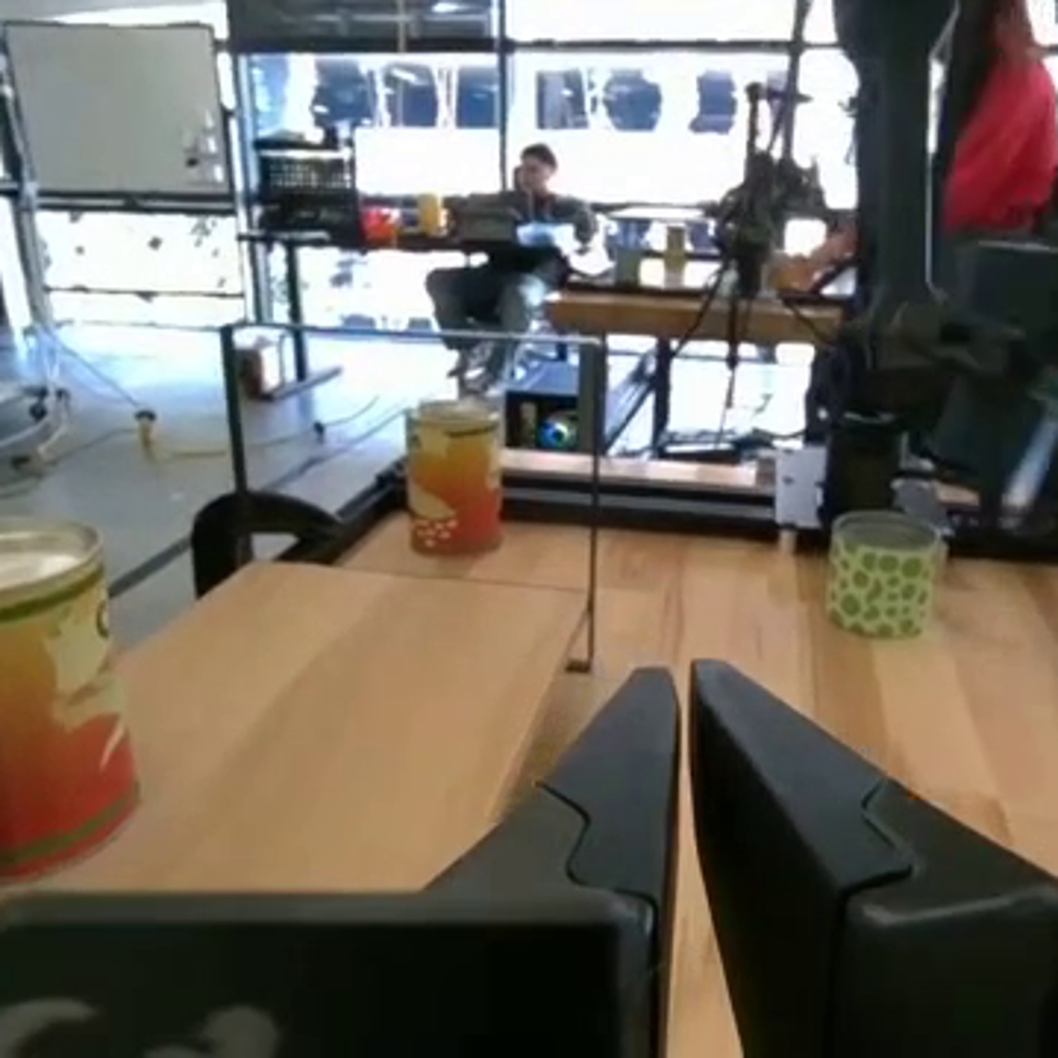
est. length of the Corn can @ (451, 424): 10.6 centimetres.
true width of the Corn can @ (451, 424): 6.4 centimetres.
